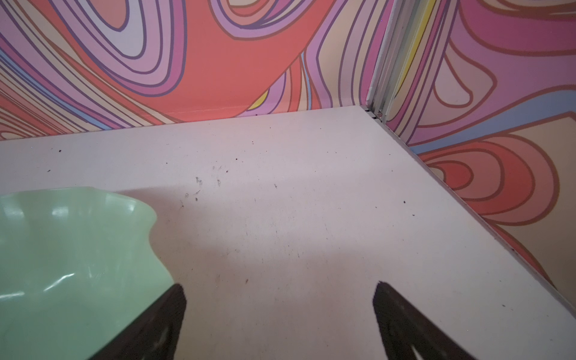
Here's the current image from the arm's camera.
Of the spot at (238, 214) and the spot at (479, 202), which has the smaller depth? The spot at (238, 214)
Straight-line distance, the spot at (238, 214) to the spot at (278, 220)? Approximately 46 millimeters
Report the point-to-point distance between the spot at (515, 97) and the spot at (285, 310). Approximately 325 millimeters
I want to know how far the spot at (452, 252) is from the camera. Approximately 193 millimeters
The spot at (515, 97) is how far from the camera? Approximately 225 millimeters
